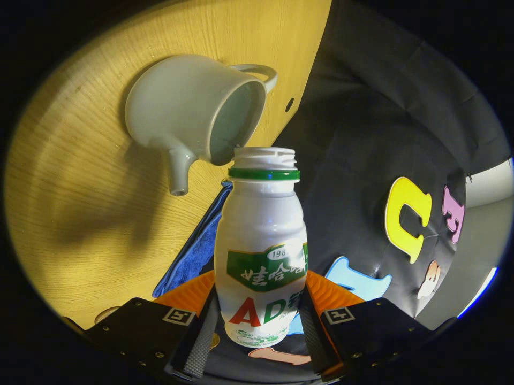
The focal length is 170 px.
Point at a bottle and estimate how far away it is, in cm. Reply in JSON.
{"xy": [260, 246], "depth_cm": 7.8}
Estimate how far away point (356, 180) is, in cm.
46.3
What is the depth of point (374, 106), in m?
0.45
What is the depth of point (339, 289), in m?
0.09
